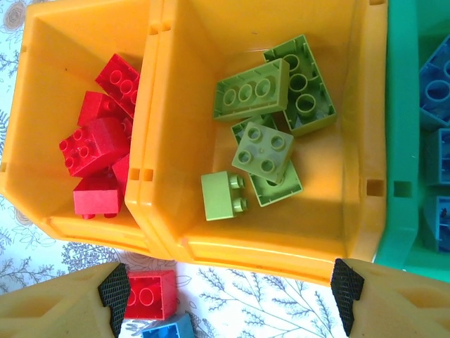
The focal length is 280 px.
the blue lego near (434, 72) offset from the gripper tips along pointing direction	4.0 in
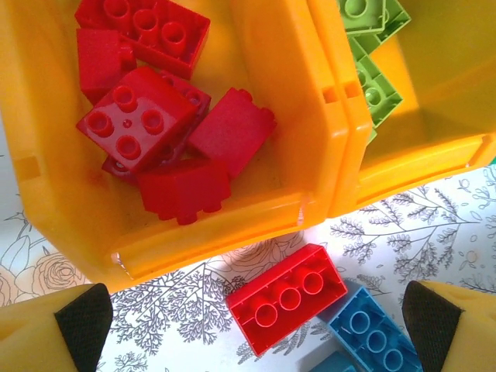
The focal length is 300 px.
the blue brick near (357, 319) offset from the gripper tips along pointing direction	2.3 in
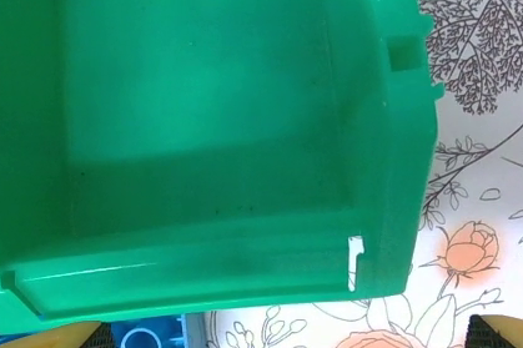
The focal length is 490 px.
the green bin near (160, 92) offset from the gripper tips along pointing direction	3.9 in
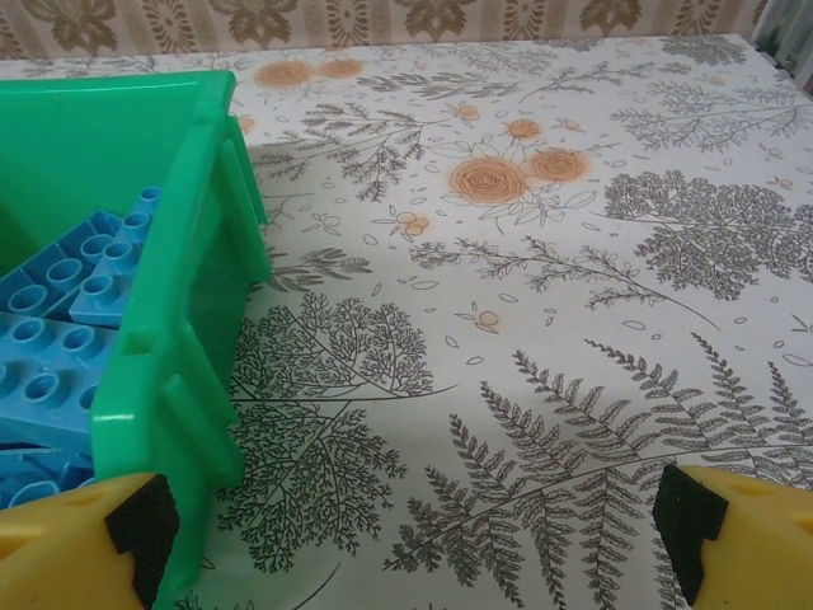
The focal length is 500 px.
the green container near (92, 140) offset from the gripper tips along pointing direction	4.9 in
